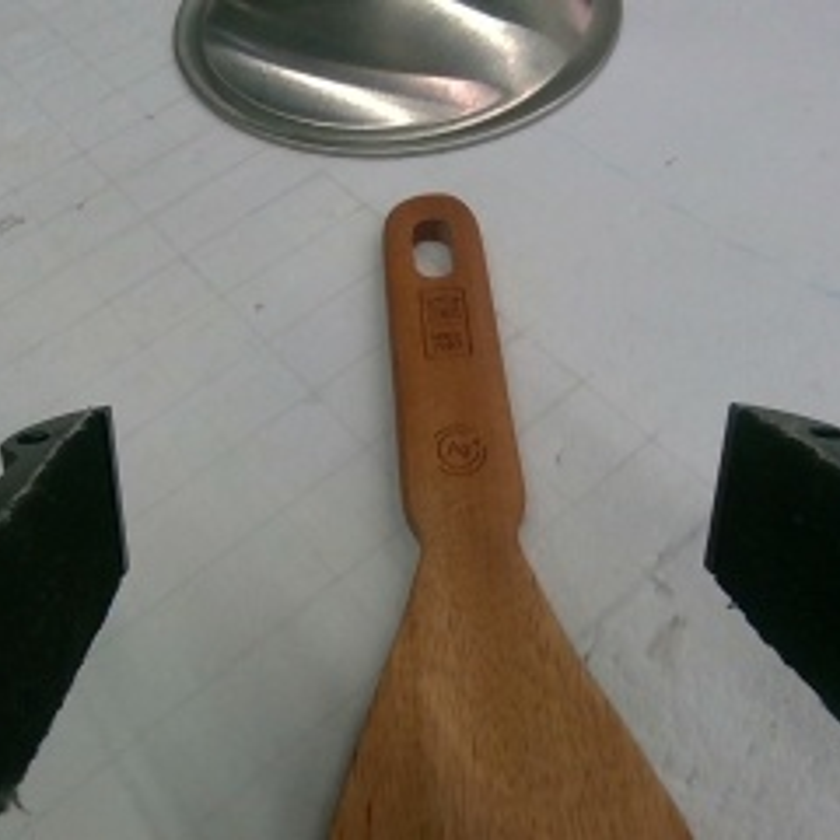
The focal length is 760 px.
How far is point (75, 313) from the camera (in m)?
0.200
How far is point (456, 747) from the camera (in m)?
0.133
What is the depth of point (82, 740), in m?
0.144
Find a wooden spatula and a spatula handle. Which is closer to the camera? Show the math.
Wooden spatula: pixel (498, 754), depth ≈ 13.1 cm
Spatula handle: pixel (456, 435), depth ≈ 16.0 cm
Comparison: 13.1 < 16.0
Answer: wooden spatula
